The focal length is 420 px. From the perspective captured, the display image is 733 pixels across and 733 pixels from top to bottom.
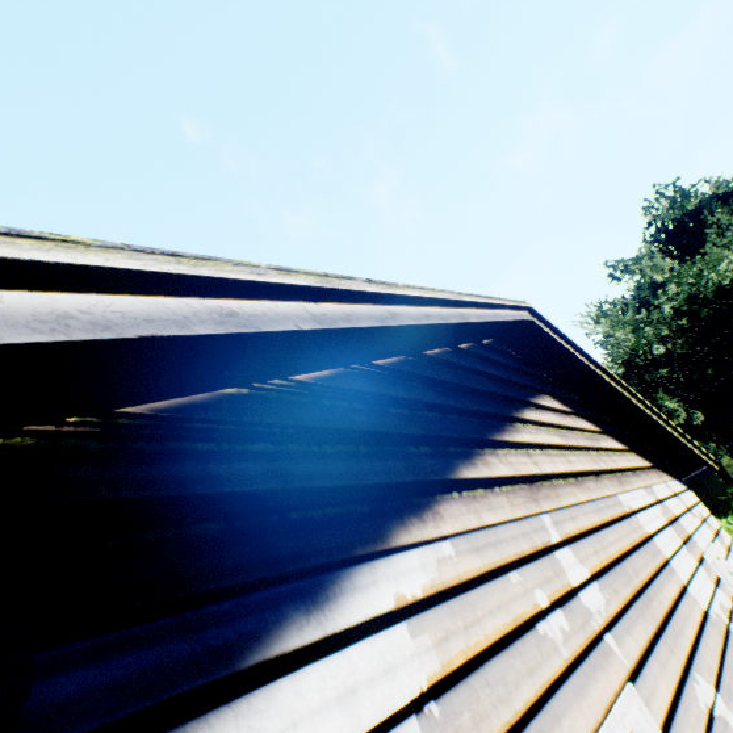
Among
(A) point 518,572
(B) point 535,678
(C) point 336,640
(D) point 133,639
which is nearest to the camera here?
(D) point 133,639

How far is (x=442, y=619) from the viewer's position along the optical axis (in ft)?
5.65

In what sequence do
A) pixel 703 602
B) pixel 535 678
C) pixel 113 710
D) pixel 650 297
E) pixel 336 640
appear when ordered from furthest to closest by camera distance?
pixel 650 297 > pixel 703 602 > pixel 535 678 > pixel 336 640 > pixel 113 710

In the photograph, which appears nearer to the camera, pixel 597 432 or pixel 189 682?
pixel 189 682

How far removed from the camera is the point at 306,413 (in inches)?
78.8

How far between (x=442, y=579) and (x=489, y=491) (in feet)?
2.99

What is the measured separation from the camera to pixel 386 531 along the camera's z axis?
184 centimetres

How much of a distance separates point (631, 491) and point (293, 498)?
4.77 m

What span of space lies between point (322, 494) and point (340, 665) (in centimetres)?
57

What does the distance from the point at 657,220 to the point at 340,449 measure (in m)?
77.2

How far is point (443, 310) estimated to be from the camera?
2.71 metres

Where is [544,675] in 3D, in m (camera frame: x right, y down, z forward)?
(0.80, 1.38, 1.89)

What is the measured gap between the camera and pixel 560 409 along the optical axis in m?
5.21

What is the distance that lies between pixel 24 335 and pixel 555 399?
551cm

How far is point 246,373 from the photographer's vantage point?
176 centimetres

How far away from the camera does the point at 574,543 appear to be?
9.76 ft

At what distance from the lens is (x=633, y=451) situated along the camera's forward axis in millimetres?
6548

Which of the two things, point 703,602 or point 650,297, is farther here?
point 650,297

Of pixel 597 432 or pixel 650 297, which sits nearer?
pixel 597 432

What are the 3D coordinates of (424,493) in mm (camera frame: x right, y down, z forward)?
(309, 657, 2199)

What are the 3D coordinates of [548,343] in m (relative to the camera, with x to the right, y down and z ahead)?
(2.44, -0.31, 5.50)

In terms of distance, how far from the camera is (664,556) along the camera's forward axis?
13.4ft

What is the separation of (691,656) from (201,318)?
404 centimetres
